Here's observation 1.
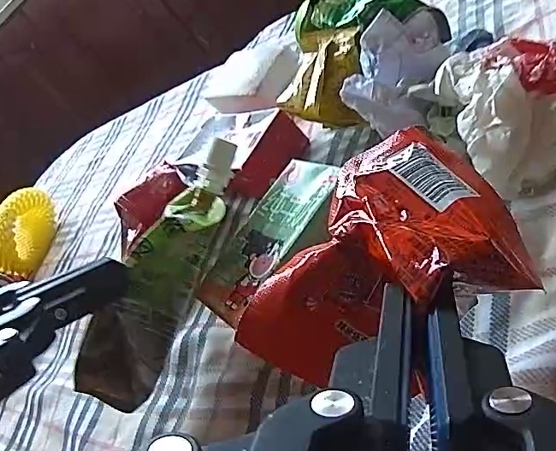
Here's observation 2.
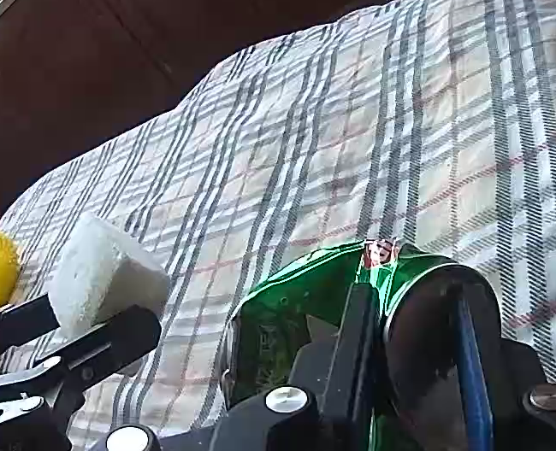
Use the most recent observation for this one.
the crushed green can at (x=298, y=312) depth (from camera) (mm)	147
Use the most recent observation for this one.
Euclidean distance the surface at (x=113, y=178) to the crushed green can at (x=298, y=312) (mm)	438
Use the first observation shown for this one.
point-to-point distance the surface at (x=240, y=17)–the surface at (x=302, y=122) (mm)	1300
